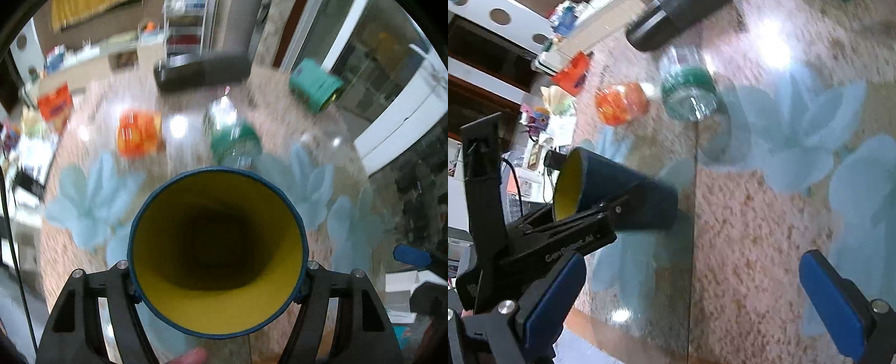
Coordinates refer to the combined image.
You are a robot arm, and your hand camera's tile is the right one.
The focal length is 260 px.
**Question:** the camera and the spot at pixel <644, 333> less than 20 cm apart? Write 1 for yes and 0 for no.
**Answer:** 0

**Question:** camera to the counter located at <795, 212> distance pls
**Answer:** The depth is 31.8 cm.

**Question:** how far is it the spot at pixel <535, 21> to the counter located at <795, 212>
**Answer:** Around 329.2 cm.

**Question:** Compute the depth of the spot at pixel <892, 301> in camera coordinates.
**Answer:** Depth: 20.4 cm.

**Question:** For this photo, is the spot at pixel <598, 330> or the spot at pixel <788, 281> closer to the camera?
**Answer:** The spot at pixel <788, 281> is the nearer one.

